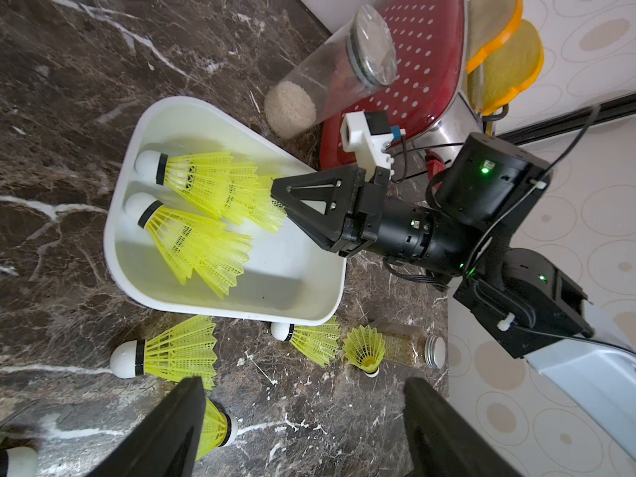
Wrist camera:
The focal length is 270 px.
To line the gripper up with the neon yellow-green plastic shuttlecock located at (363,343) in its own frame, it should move 3.8 in to the right and 9.3 in down.
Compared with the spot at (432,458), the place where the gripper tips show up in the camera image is higher.
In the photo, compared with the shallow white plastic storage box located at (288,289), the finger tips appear lower.
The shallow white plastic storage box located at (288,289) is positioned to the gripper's left.
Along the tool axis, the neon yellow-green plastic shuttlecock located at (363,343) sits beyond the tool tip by 9.4 in.
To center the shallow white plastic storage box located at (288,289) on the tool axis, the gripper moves 0.7 in to the left and 5.0 in down.
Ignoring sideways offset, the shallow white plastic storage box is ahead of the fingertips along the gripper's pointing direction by 8.8 in.
